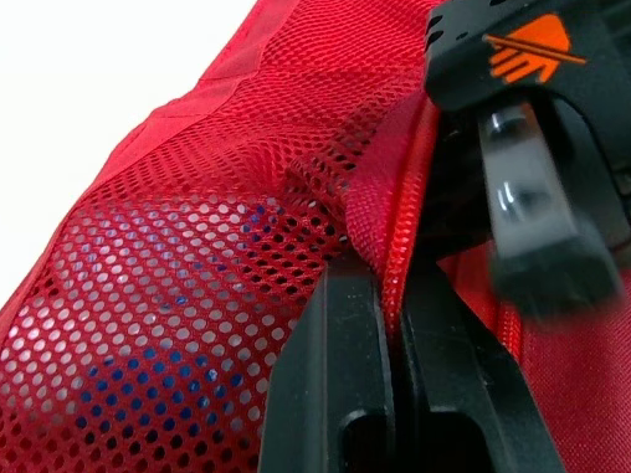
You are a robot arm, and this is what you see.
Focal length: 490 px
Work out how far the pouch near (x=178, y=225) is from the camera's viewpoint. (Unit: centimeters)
12.9cm
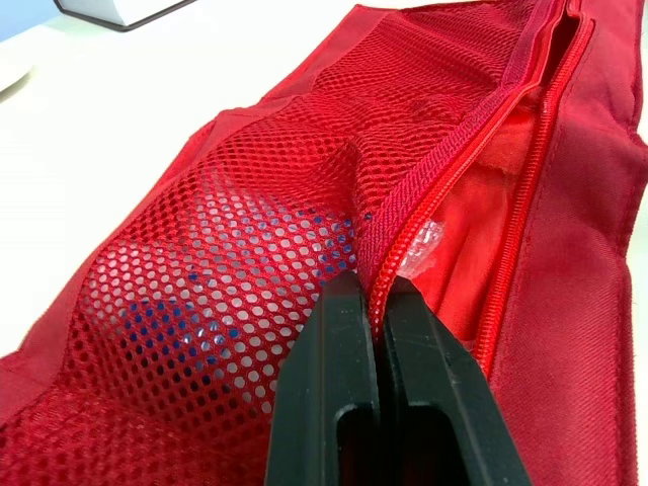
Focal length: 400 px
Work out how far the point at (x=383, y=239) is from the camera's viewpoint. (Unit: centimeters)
7.8cm
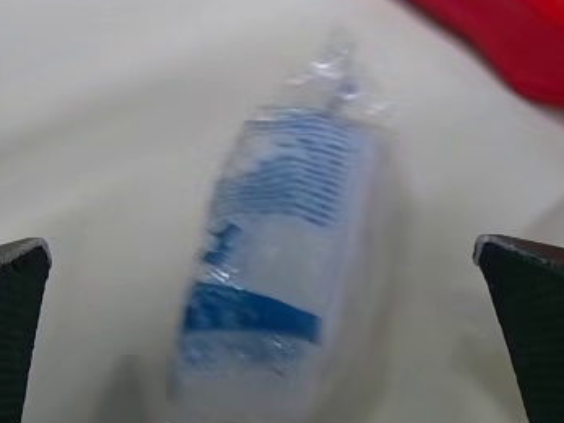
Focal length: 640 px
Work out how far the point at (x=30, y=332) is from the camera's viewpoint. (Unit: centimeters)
8.7cm
